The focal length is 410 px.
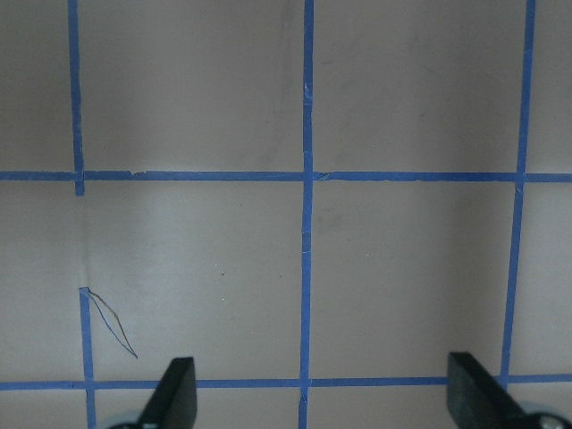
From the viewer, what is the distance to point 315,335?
0.476 m

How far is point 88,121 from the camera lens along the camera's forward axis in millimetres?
436

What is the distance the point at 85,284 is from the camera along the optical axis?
457 mm

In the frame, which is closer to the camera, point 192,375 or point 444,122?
point 192,375

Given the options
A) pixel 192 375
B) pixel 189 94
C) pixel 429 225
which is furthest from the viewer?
pixel 429 225

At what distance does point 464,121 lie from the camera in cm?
45.4

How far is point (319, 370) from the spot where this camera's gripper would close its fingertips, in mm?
346

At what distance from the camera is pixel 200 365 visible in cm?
47.5

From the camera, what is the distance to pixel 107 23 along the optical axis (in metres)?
0.425

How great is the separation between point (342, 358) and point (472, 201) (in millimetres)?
233

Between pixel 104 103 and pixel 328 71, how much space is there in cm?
24.0

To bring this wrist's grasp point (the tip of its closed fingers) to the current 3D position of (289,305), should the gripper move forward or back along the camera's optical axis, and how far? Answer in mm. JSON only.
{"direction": "forward", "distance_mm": 311}

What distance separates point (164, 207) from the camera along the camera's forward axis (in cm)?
45.1

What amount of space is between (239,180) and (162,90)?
0.409 ft

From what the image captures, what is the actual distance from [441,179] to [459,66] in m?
0.123

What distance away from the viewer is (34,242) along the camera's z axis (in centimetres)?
44.9

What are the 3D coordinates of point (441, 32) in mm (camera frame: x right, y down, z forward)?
(160, -192, 441)

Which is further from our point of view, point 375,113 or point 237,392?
point 237,392

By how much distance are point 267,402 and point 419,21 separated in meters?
0.460

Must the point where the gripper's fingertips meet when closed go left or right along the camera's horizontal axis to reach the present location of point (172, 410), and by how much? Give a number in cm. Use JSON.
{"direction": "left", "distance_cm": 4.4}

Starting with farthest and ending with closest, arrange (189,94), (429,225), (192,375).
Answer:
(429,225)
(189,94)
(192,375)

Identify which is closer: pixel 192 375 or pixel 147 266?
pixel 192 375

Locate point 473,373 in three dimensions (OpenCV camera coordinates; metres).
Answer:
(0.056, 0.050, 0.128)

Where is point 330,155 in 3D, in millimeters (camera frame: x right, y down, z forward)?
(43, -62, 452)

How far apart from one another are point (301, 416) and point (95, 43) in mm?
474

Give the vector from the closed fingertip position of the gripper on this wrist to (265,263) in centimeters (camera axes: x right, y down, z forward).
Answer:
(-3.9, -0.2, 30.4)

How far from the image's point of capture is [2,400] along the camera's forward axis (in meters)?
0.470
